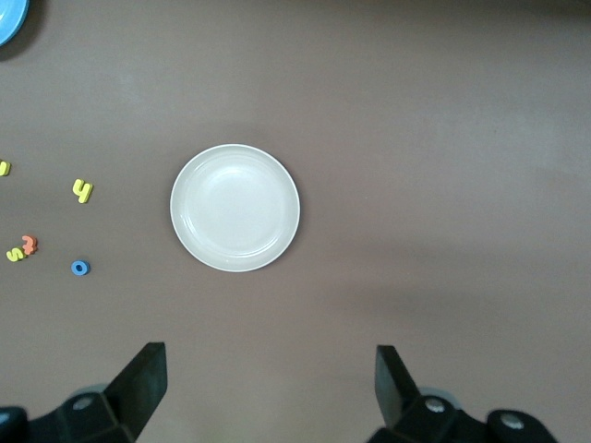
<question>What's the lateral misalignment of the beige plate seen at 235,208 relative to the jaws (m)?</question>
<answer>About 0.085 metres to the left, I think.</answer>
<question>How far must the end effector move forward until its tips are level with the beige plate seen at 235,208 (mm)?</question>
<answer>413 millimetres from the fingertips.</answer>
